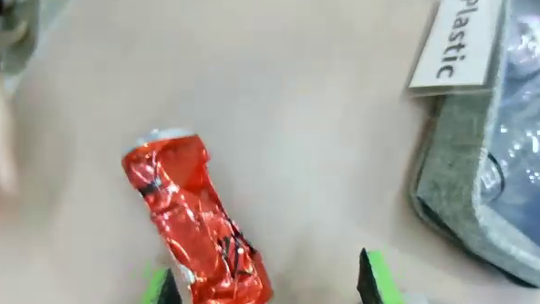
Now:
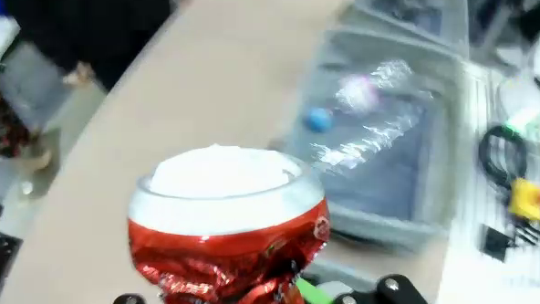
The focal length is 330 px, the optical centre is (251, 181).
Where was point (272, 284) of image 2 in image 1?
moved
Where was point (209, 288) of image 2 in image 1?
moved
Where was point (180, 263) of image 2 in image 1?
on the gripper
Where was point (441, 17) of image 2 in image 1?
out of view
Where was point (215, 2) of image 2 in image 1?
out of view
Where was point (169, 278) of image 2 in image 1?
moved
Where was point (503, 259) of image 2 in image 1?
out of view
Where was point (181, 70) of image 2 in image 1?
out of view
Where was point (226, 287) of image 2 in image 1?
moved
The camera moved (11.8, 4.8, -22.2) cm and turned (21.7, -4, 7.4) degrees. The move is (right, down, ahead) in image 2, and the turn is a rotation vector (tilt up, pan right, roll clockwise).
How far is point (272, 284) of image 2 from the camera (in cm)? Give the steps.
In image 1: it moved, so can't triangulate
Estimated depth ≈ 11.3 cm
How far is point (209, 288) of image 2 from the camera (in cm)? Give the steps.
In image 1: it moved, so can't triangulate
Estimated depth ≈ 10.5 cm
